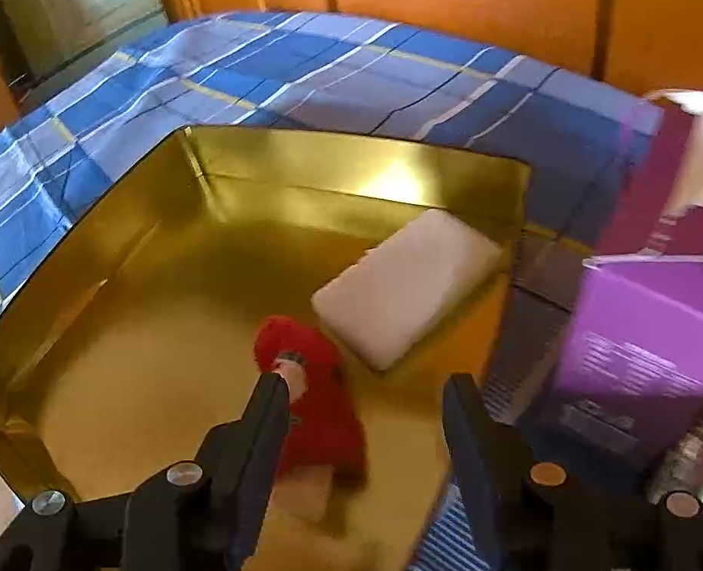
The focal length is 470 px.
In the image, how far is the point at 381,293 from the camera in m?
0.249

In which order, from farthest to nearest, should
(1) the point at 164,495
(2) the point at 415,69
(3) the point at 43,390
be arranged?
(2) the point at 415,69 → (3) the point at 43,390 → (1) the point at 164,495

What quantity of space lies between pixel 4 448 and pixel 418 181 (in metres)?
0.309

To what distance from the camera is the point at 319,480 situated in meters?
0.181

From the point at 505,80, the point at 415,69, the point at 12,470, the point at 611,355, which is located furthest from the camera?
the point at 415,69

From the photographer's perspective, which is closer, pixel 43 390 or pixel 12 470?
pixel 12 470

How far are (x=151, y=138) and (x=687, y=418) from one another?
48.9cm

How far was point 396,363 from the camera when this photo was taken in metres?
0.238

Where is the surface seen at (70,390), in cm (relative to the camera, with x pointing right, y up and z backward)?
(-18.4, -7.1, -26.1)

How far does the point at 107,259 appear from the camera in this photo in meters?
0.315

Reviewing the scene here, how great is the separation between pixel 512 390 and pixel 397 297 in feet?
0.251

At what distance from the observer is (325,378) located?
208 mm

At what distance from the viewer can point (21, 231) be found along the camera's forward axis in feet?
1.243

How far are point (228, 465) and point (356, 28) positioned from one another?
1.864ft

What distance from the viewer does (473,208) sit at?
284 mm

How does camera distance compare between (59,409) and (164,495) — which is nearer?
(164,495)

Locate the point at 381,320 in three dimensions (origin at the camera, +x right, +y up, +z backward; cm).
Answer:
(1.5, -1.8, -23.9)

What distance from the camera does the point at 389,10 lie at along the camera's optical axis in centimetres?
52.9

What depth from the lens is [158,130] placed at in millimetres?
443

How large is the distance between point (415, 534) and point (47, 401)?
0.243 m

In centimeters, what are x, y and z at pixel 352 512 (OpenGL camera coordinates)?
(0.0, -10.3, -19.5)

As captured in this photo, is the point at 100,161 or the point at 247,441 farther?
the point at 100,161

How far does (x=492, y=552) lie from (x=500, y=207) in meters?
0.237
